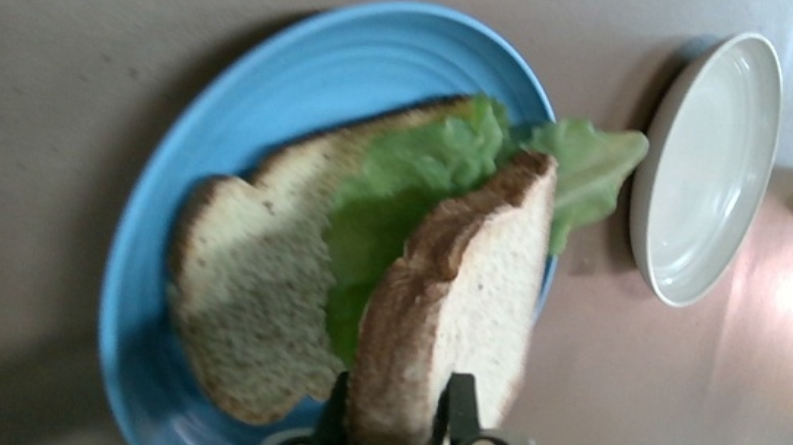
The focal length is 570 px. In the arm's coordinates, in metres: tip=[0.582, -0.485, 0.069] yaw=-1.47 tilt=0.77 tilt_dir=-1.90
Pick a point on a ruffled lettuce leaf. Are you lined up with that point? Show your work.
Ruffled lettuce leaf: pixel (409, 191)
Where the gripper would land if it went straight down: (333, 342)
Offset right in the picture ≈ 0.036 m
Offset up in the picture ≈ 0.046 m
Picture right, in the arm's axes = (cos(yaw), sin(yaw)) = (cos(-1.47), sin(-1.47)) = (0.101, -0.995)
Picture up, in the arm's axes = (-sin(yaw), cos(yaw)) = (0.995, 0.101)
Move = offset right · picture right + offset up · picture up = 0.036 · (0.101, -0.995) + 0.046 · (0.995, 0.101) = (0.049, -0.031) m
Target = tip + move = (0.582, -0.485) + (0.049, -0.031) = (0.631, -0.516) m
Length of the move = √(0.049² + (-0.031)²) = 0.058 m
Lined up (within 0.02 m)? 0.058 ≥ 0.02, so no
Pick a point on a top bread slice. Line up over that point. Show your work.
Top bread slice: pixel (462, 317)
Where the gripper would land if it went straight down: (333, 342)
Offset right in the picture ≈ 0.016 m
Offset up in the picture ≈ 0.028 m
Picture right, in the arm's axes = (cos(yaw), sin(yaw)) = (cos(-1.47), sin(-1.47)) = (0.101, -0.995)
Picture up, in the arm's axes = (-sin(yaw), cos(yaw)) = (0.995, 0.101)
Move = offset right · picture right + offset up · picture up = 0.016 · (0.101, -0.995) + 0.028 · (0.995, 0.101) = (0.029, -0.013) m
Target = tip + move = (0.582, -0.485) + (0.029, -0.013) = (0.611, -0.498) m
Length of the move = √(0.029² + (-0.013)²) = 0.032 m
Lined up already (within 0.02 m)? 0.032 ≥ 0.02, so no
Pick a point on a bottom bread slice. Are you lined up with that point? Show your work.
Bottom bread slice: pixel (256, 289)
Where the gripper would land if it went straight down: (333, 342)
Offset right in the picture ≈ -0.017 m
Offset up in the picture ≈ 0.022 m
Picture right, in the arm's axes = (cos(yaw), sin(yaw)) = (cos(-1.47), sin(-1.47)) = (0.101, -0.995)
Picture up, in the arm's axes = (-sin(yaw), cos(yaw)) = (0.995, 0.101)
Move = offset right · picture right + offset up · picture up = -0.017 · (0.101, -0.995) + 0.022 · (0.995, 0.101) = (0.020, 0.019) m
Target = tip + move = (0.582, -0.485) + (0.020, 0.019) = (0.602, -0.466) m
Length of the move = √(0.020² + 0.019²) = 0.028 m
Lined up (within 0.02 m)? 0.028 ≥ 0.02, so no
